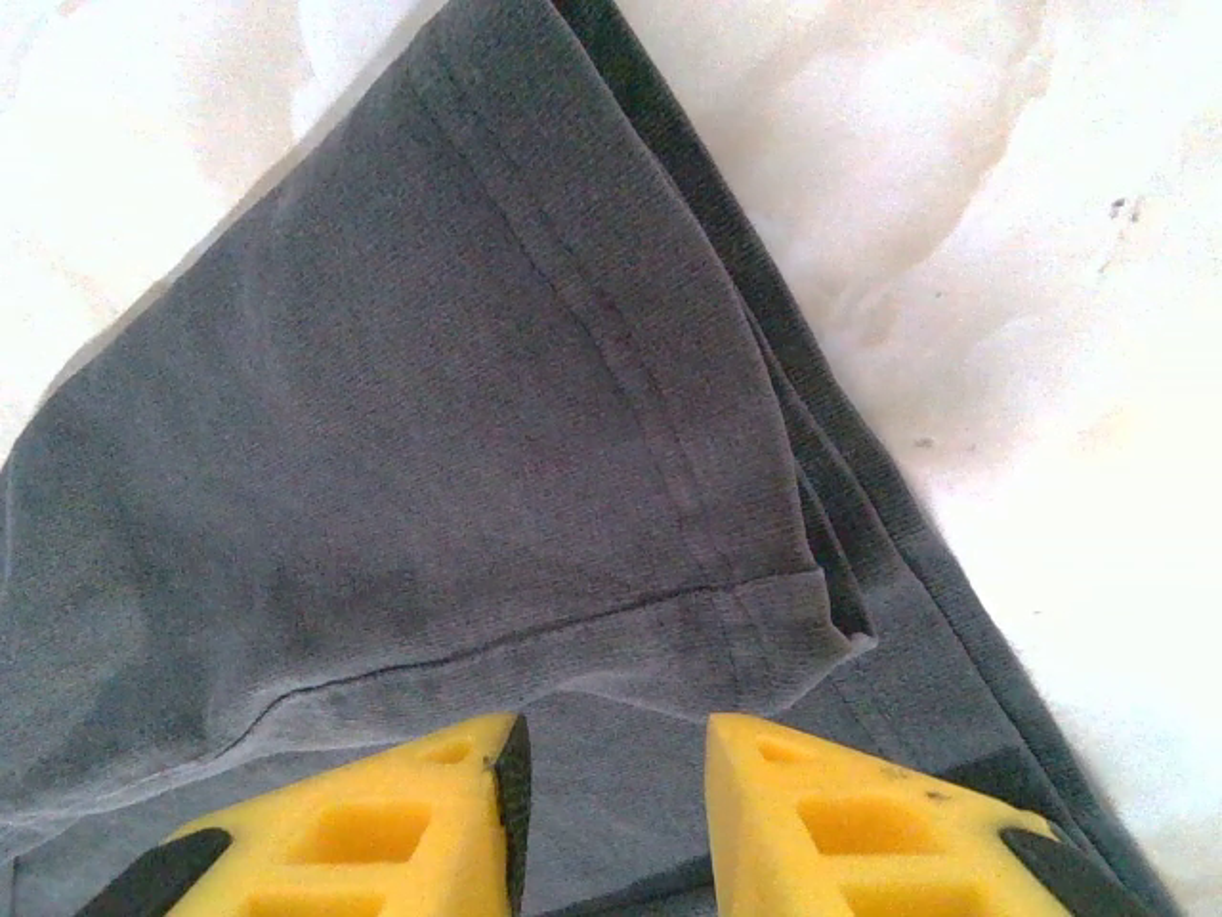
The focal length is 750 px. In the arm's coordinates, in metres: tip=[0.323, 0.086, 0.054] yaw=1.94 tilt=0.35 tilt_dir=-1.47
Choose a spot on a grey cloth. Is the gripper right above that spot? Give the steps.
Grey cloth: at (485, 428)
Going straight down, the gripper lands at: (682, 611)
Gap right in the image ~ -0.034 m
Gap up in the image ~ 0.027 m
Image right, in the arm's axes = (cos(yaw), sin(yaw)) = (cos(1.94), sin(1.94)) = (-0.361, 0.933)
Image up, in the arm's axes = (-sin(yaw), cos(yaw)) = (-0.933, -0.361)
Move = gap right * image right + gap up * image up = -0.034 * (-0.361, 0.933) + 0.027 * (-0.933, -0.361) = (-0.013, -0.041) m
Goal = tip + move = (0.323, 0.086) + (-0.013, -0.041) = (0.310, 0.045) m
Distance to move = sqrt((-0.013)**2 + (-0.041)**2) = 0.043 m
Lined up (within 0.02 m)? 0.043 >= 0.02, so no
